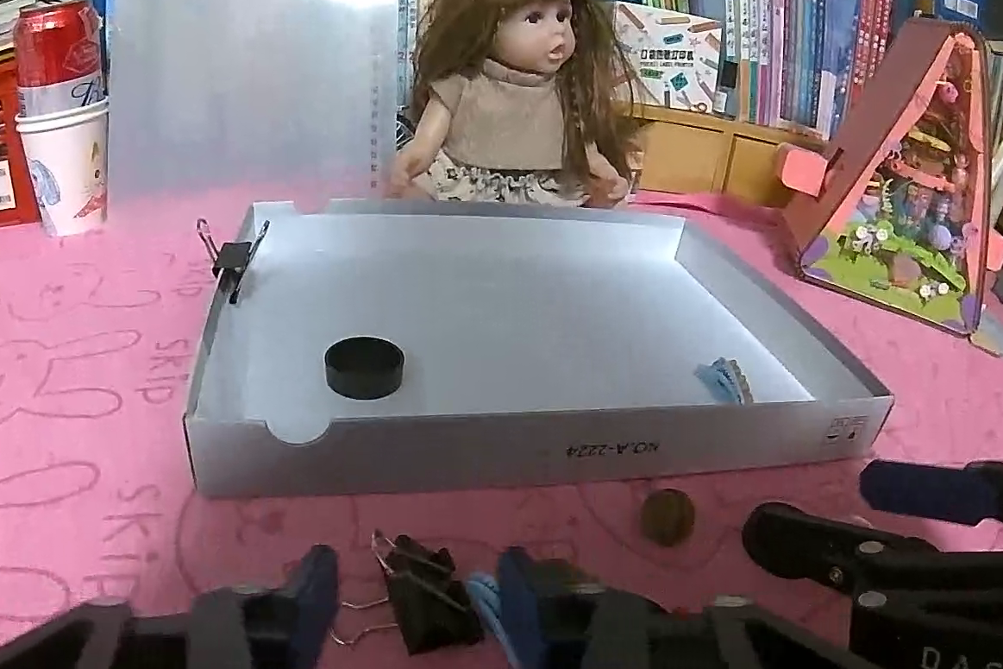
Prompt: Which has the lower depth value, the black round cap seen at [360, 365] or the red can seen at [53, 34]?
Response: the black round cap

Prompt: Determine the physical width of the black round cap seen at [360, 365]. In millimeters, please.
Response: 32 millimetres

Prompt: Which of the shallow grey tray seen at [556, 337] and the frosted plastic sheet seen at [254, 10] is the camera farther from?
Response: the frosted plastic sheet

